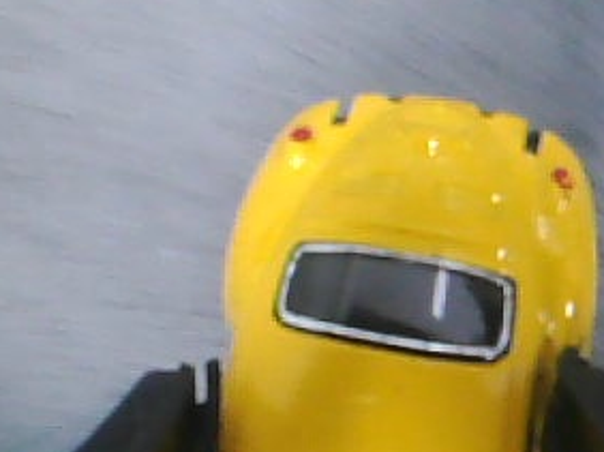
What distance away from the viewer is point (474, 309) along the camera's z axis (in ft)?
0.38

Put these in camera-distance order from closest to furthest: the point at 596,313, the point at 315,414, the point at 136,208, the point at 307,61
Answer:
the point at 315,414 < the point at 596,313 < the point at 307,61 < the point at 136,208

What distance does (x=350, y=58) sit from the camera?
0.834ft

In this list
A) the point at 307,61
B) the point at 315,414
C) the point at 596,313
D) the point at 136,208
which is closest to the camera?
the point at 315,414

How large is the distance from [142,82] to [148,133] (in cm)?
1.4

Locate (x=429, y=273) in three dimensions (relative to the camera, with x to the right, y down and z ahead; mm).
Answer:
(14, 5, 117)

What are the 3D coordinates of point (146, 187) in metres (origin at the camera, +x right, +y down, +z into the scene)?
(-0.041, -0.010, 0.279)

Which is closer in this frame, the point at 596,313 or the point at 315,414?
the point at 315,414

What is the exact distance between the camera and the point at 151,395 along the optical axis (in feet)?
0.37

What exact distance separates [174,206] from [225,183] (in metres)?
0.02

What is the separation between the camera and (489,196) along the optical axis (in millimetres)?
123

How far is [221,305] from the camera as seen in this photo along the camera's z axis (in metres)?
0.27

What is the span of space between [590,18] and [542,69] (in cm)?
1.5

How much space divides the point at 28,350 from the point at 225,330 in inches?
2.41

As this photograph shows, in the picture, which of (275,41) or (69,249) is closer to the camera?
(275,41)

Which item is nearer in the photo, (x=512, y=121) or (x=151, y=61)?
(x=512, y=121)

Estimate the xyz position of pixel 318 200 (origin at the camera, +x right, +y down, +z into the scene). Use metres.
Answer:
(0.002, -0.003, 0.125)

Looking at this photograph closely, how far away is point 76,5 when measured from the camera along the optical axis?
28.6 cm

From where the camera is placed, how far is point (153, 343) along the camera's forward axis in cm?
27.9

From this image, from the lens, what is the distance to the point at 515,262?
11.9cm

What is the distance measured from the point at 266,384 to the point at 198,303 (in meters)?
0.16

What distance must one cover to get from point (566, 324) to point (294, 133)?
0.138 feet

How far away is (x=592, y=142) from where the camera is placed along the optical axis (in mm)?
230
